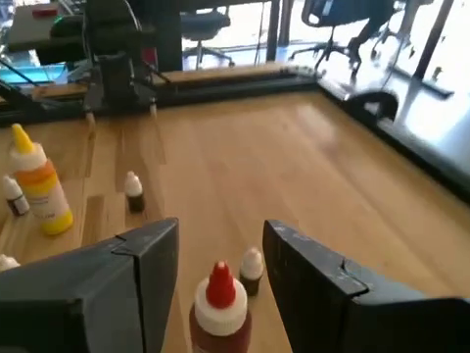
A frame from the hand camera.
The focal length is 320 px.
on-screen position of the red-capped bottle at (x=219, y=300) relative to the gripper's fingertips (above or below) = below
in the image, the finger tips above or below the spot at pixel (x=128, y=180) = below
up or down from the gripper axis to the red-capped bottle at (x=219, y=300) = down
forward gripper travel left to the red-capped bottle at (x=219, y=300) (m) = 0.027
